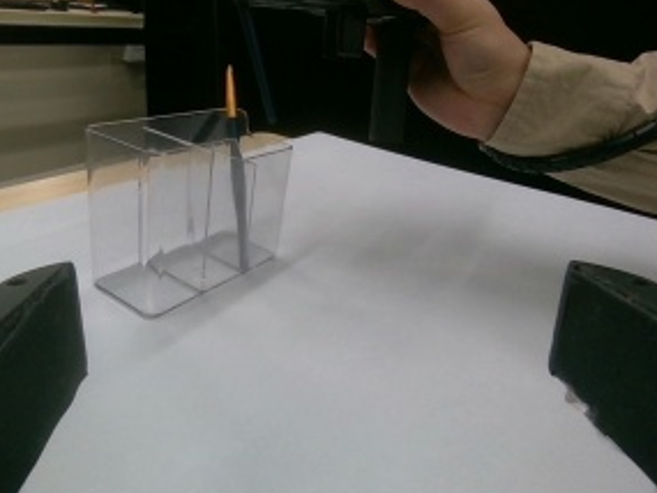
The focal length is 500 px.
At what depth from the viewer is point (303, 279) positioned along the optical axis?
35.4 cm

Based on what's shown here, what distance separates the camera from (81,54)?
1562 mm

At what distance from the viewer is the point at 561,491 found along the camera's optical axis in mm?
228

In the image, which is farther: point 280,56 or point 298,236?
point 280,56

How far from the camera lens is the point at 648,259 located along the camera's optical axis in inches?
19.46

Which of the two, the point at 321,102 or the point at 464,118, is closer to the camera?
the point at 464,118

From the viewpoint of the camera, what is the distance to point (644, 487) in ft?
0.786

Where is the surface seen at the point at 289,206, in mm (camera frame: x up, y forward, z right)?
(38, 477, -39)

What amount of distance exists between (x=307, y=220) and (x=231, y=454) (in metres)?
0.270

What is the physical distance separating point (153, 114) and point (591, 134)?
1.340 m

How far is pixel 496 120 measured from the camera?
344 millimetres

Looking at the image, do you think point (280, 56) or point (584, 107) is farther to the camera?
point (280, 56)

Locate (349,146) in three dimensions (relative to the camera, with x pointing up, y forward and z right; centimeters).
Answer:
(14.0, 70.7, 2.6)

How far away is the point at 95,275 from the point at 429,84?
0.258 m

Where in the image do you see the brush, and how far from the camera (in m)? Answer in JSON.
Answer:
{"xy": [236, 185], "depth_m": 0.300}

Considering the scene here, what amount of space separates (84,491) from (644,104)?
1.191 ft

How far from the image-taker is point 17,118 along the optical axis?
143.5 centimetres

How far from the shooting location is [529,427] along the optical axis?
0.855 ft

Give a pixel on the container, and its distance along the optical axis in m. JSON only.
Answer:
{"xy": [169, 220], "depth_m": 0.262}
